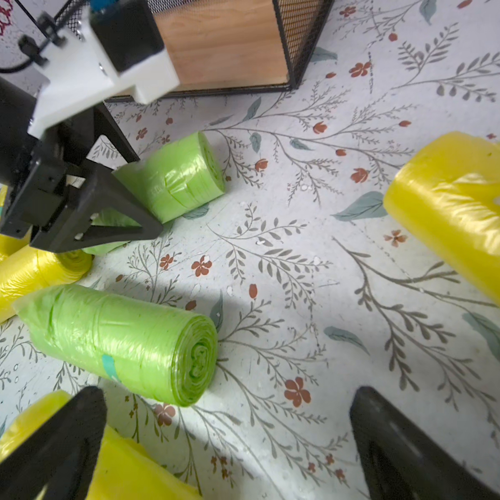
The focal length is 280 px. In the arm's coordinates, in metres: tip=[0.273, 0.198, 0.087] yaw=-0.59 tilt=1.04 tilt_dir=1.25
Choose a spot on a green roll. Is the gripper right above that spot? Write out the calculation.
Green roll: pixel (176, 173)
Going straight down, the gripper lands at: (286, 409)
Gap right in the picture ≈ -0.057 m
Gap up in the picture ≈ 0.145 m
Picture right, in the arm's axes = (cos(yaw), sin(yaw)) = (cos(-0.59), sin(-0.59)) = (0.831, -0.556)
Picture up, in the arm's axes = (-sin(yaw), cos(yaw)) = (0.556, 0.831)
Move = gap right × picture right + gap up × picture up = -0.057 × (0.831, -0.556) + 0.145 × (0.556, 0.831) = (0.033, 0.152) m
Goal = tip + move = (0.273, 0.198) + (0.033, 0.152) = (0.306, 0.350) m
Length of the move = √(0.033² + 0.152²) = 0.156 m
Lined up (within 0.02 m)? 0.156 ≥ 0.02, so no
